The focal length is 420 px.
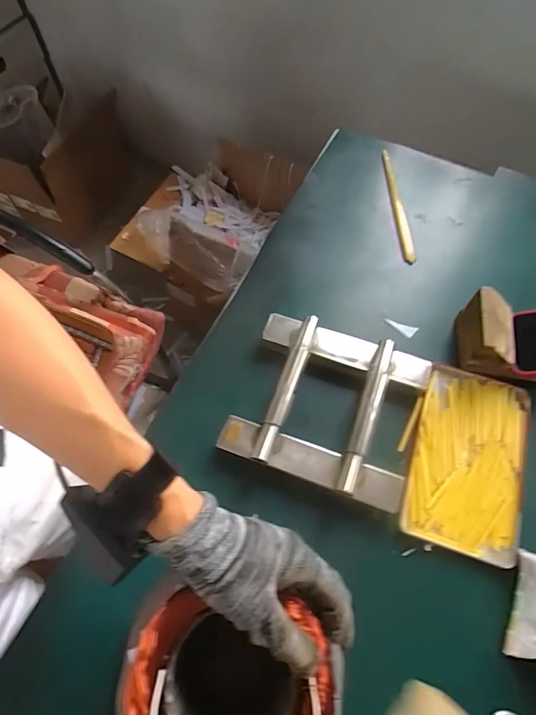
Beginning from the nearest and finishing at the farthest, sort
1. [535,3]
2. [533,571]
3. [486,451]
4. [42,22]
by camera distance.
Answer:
[533,571], [486,451], [535,3], [42,22]

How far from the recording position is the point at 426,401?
49.1 centimetres

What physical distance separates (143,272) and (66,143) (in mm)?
603

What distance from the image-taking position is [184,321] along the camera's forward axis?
1.310 meters

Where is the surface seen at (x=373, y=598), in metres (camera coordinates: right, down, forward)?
(0.106, 0.242, 0.426)

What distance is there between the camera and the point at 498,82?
123.0 centimetres

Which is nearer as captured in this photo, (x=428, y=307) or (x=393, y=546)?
(x=393, y=546)

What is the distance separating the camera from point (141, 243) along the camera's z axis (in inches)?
44.55

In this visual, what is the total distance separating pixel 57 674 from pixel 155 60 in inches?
56.33

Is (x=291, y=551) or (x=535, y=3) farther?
(x=535, y=3)

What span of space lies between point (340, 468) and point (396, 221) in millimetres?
372

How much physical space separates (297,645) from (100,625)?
12.31 inches

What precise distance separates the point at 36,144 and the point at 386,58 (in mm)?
1024

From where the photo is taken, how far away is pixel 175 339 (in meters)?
1.317

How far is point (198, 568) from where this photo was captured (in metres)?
0.265

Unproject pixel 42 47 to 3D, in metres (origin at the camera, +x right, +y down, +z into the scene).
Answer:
(-0.686, -0.939, 1.289)

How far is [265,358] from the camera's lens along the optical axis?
1.721 feet

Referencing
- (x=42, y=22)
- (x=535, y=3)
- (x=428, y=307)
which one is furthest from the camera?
(x=42, y=22)

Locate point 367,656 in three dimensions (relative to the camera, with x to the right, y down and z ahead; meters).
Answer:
(0.096, 0.286, 0.406)

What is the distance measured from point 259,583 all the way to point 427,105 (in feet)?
5.268

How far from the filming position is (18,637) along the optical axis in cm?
46.1

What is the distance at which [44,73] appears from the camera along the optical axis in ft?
4.336

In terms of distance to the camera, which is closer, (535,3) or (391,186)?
(391,186)
